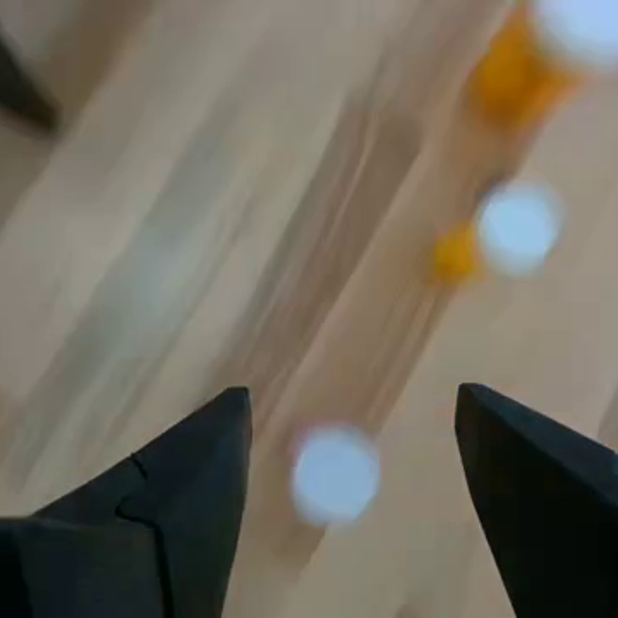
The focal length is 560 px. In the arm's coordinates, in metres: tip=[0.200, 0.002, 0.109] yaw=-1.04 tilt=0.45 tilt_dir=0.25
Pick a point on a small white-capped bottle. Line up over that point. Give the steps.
Small white-capped bottle: pixel (335, 474)
Where the gripper would land: (287, 384)
Offset right in the image ≈ 0.009 m
Offset up in the image ≈ -0.026 m
Image right, in the arm's axes = (cos(yaw), sin(yaw)) = (cos(-1.04), sin(-1.04)) = (0.506, -0.862)
Image up, in the arm's axes = (-sin(yaw), cos(yaw)) = (0.862, 0.506)
Move = offset right × image right + offset up × image up = 0.009 × (0.506, -0.862) + (-0.026) × (0.862, 0.506) = (-0.018, -0.021) m
Goal = tip + move = (0.200, 0.002) + (-0.018, -0.021) = (0.182, -0.019) m
Distance to move = √((-0.018)² + (-0.021)²) = 0.028 m
Lined up before the move (within 0.02 m)? 0.028 ≥ 0.02, so no
